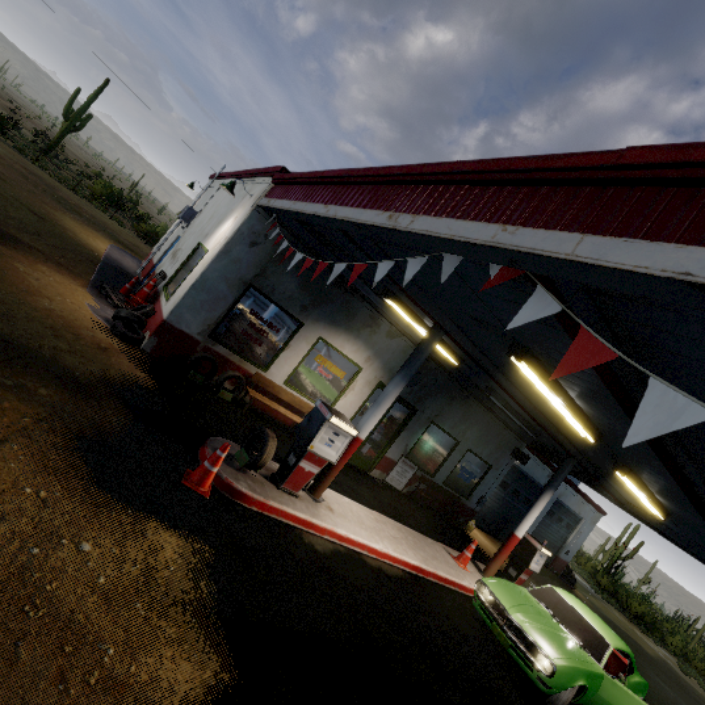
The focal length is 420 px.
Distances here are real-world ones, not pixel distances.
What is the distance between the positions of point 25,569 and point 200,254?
8629mm

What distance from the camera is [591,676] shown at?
7.37 meters

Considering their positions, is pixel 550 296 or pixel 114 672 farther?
pixel 114 672

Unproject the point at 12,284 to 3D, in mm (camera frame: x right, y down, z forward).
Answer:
(-6002, -1230, 7516)

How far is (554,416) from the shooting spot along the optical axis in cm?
906

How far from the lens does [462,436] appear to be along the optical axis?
14741 millimetres

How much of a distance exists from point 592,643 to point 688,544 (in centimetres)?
593

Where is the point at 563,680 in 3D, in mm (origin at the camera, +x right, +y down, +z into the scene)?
(3390, 5223, 6950)

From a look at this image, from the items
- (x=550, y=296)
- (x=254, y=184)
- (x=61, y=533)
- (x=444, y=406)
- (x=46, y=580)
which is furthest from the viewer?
(x=444, y=406)

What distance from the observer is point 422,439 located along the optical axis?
45.9 feet

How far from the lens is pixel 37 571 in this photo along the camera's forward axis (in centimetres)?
333

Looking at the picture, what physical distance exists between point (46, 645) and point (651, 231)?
4580 millimetres

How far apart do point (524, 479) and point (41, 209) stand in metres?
21.8

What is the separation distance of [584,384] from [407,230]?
3.37 m

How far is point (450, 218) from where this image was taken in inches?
141

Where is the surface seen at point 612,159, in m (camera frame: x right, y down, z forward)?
(1.63, -1.21, 2.53)

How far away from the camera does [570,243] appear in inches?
99.6

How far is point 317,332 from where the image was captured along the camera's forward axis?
430 inches

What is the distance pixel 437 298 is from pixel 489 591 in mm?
5557

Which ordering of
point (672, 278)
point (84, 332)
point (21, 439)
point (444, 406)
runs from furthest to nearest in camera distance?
point (444, 406), point (84, 332), point (21, 439), point (672, 278)

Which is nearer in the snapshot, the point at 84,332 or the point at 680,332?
the point at 680,332

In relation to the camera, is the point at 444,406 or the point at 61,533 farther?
the point at 444,406

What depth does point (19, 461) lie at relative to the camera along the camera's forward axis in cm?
414
